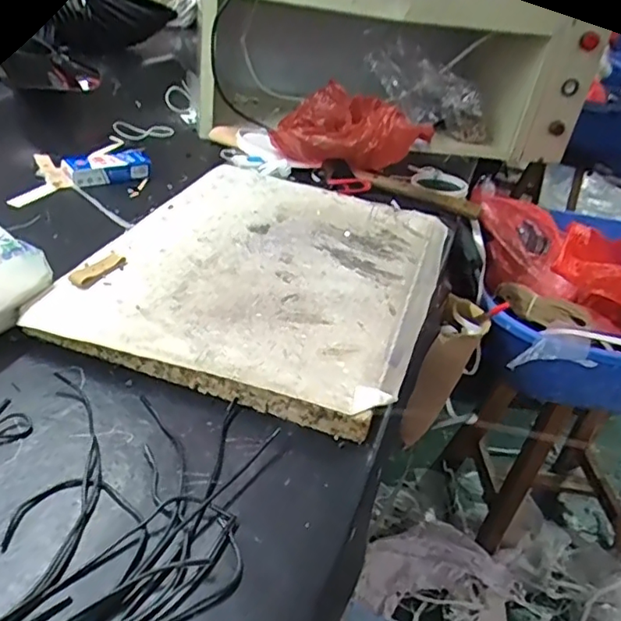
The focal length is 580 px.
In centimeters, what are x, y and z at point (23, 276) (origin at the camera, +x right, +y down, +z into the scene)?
(-23.7, -2.8, 47.8)

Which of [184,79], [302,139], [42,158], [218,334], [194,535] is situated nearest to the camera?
[194,535]

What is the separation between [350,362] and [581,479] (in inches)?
37.73

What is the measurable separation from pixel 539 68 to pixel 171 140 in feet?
2.236

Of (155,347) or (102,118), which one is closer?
(155,347)

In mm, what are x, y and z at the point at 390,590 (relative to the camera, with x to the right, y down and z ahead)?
(142, 498, 1028)

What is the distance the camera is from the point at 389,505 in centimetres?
122.5

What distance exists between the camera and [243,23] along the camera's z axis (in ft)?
3.486

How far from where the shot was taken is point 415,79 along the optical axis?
3.583 ft

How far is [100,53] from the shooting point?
99.0 cm

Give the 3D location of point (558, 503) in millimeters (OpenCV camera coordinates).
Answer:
(553, 431, 1292)

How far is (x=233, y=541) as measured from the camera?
0.351 m

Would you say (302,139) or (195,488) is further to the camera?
(302,139)

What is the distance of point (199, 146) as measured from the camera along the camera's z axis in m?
0.946

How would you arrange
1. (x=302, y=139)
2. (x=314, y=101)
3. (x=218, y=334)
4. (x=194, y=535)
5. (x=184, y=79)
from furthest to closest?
(x=184, y=79), (x=314, y=101), (x=302, y=139), (x=218, y=334), (x=194, y=535)

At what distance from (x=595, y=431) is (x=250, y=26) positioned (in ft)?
3.813

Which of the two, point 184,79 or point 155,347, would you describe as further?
point 184,79

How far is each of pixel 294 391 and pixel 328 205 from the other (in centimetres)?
35.4

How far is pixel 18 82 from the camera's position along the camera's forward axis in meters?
0.862

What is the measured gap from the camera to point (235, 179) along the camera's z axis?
760mm

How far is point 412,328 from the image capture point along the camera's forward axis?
1.765 ft

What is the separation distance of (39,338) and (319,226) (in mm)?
332

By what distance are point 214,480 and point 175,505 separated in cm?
3.3
